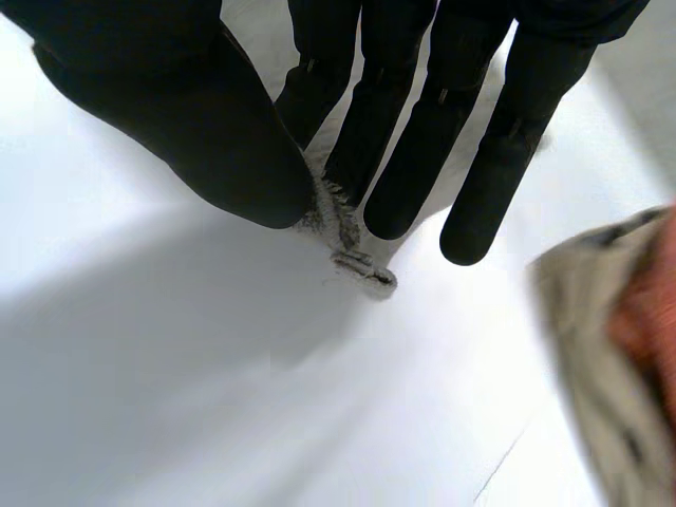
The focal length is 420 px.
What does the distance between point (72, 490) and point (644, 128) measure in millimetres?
721

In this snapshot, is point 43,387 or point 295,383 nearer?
point 43,387

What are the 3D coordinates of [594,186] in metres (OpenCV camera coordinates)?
(0.274, -0.067, 0.436)

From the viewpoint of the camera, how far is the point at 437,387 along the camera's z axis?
0.234 meters

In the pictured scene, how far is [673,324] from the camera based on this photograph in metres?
0.227

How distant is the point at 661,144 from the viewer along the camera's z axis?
0.564m

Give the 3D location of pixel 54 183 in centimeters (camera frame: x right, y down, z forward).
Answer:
(-11.3, -2.7, 16.7)

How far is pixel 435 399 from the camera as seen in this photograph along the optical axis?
23.0 cm

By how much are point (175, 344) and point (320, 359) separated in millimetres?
68

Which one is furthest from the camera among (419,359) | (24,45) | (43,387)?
(419,359)

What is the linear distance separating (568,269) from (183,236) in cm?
26.0

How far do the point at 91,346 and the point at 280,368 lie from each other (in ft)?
0.254

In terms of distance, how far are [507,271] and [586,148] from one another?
0.835 ft

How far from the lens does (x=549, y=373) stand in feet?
0.950

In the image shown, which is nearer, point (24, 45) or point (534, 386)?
point (24, 45)

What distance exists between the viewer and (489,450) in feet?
0.782

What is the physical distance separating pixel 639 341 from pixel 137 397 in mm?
273

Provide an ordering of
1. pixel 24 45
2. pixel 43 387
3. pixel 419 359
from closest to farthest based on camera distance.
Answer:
pixel 43 387, pixel 24 45, pixel 419 359

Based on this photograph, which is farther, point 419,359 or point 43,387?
point 419,359

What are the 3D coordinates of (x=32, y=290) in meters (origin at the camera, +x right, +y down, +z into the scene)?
(-0.111, 0.015, 0.151)

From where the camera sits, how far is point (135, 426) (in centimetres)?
15.3

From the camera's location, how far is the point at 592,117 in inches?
19.76

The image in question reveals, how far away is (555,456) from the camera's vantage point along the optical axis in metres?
0.264
